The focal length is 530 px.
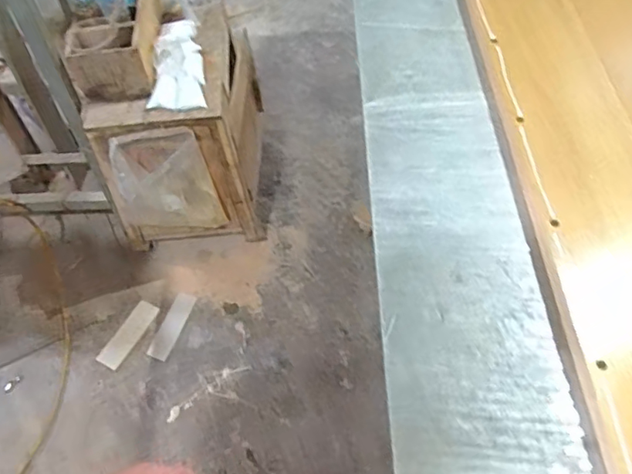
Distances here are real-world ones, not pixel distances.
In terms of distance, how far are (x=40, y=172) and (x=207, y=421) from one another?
43.45 inches

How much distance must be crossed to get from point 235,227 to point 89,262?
53.7cm

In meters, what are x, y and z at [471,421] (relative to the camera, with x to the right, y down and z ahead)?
(0.173, 0.207, 0.604)

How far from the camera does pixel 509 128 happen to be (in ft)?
2.723

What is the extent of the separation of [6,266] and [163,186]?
75.8 centimetres

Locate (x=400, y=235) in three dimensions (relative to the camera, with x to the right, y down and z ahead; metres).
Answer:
(0.116, -0.002, 0.740)

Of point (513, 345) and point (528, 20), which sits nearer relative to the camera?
point (513, 345)

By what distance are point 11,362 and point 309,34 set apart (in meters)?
1.732

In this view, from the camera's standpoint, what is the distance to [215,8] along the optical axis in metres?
1.364

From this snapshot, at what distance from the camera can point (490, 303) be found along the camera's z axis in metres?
0.689

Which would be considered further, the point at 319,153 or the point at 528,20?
the point at 319,153

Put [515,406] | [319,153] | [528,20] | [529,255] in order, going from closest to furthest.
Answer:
[515,406] → [529,255] → [528,20] → [319,153]

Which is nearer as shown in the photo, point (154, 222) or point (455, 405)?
point (455, 405)

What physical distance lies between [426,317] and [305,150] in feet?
4.283

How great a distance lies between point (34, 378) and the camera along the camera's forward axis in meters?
1.446

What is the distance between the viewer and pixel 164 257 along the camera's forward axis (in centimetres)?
173.9

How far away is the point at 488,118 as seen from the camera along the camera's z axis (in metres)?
0.852

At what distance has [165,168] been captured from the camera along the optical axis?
122.8 cm

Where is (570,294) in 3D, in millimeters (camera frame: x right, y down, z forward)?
(310, 70, 668)

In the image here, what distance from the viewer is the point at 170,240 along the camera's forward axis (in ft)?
5.491

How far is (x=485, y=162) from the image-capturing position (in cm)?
81.0

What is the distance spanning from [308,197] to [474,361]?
1.240 metres

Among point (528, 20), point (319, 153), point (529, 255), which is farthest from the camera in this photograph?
point (319, 153)
